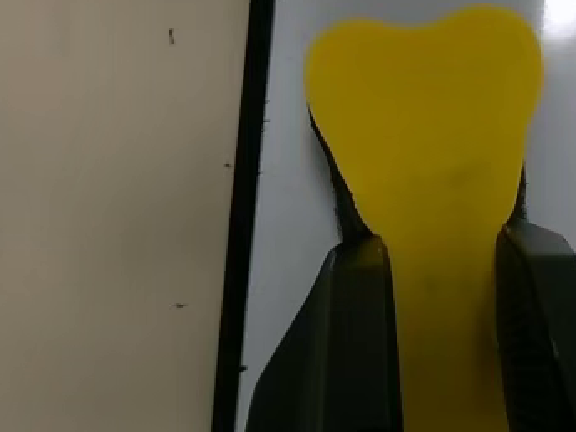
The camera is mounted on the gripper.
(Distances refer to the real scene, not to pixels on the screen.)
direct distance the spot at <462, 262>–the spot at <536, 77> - 3 cm.
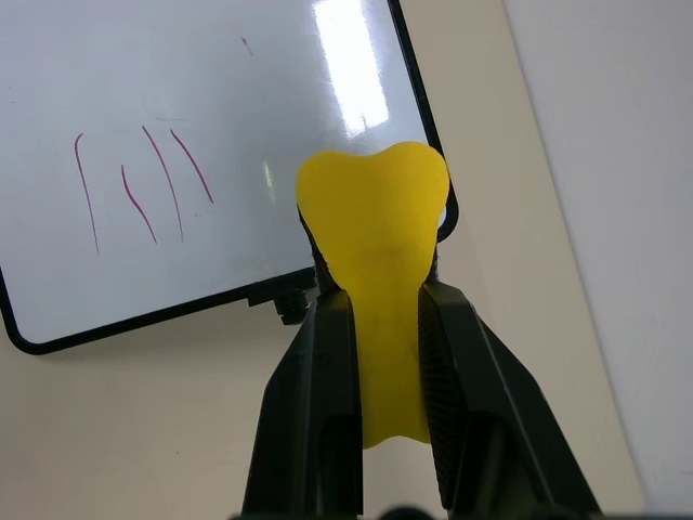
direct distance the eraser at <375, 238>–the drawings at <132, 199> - 15 cm.
